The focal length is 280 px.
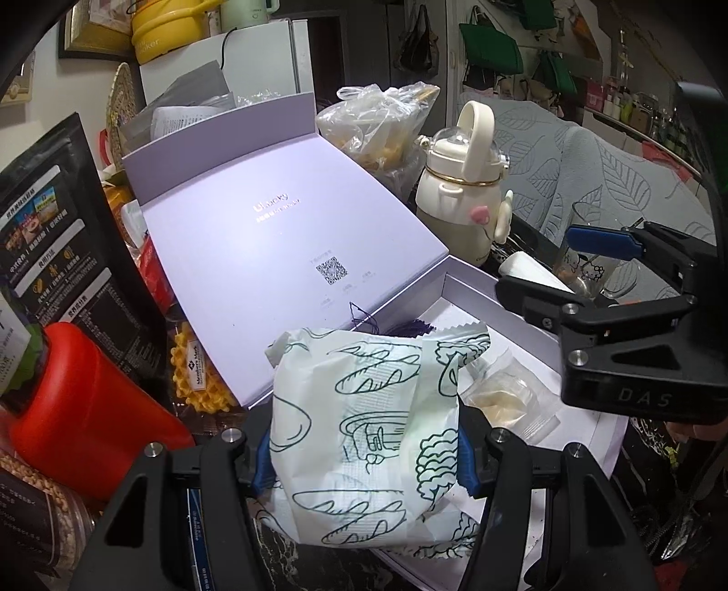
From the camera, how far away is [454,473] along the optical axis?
7.2 cm

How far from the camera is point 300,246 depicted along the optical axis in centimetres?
21.7

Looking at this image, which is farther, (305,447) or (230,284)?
(230,284)

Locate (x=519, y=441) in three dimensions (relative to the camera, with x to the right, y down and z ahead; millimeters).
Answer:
(49, 42, 70)

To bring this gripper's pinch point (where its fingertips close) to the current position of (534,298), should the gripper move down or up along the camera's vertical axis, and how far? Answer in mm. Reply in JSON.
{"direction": "up", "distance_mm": 39}

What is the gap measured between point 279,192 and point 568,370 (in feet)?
0.827

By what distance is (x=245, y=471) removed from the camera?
0.065 metres

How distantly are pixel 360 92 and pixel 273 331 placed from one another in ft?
1.056

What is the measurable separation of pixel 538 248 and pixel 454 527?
414 mm

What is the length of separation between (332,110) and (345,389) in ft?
1.126

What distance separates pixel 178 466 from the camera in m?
0.063

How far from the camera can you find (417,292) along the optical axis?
245 mm

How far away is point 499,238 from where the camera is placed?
0.812 feet

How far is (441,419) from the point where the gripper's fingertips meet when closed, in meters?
0.055

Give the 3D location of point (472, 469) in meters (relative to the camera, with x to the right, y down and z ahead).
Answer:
(0.032, 0.047, 0.067)

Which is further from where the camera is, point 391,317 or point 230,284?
point 391,317

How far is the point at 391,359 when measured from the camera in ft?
0.271

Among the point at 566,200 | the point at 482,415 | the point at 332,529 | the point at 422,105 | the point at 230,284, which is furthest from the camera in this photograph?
the point at 566,200

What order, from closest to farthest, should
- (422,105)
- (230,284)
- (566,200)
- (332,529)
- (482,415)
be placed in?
(332,529) → (482,415) → (230,284) → (422,105) → (566,200)

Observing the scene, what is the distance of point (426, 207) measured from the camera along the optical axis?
10.70 inches

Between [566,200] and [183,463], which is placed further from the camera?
[566,200]

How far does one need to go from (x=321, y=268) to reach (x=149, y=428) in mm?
176

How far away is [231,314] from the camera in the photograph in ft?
0.593

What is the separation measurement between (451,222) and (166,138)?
293 mm

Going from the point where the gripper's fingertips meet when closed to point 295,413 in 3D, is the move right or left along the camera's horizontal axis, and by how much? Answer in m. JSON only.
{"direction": "left", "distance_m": 0.019}

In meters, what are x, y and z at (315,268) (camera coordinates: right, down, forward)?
(-0.036, -0.030, 0.212)

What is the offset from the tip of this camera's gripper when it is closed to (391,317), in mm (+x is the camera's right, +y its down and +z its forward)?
(24, -27, 102)
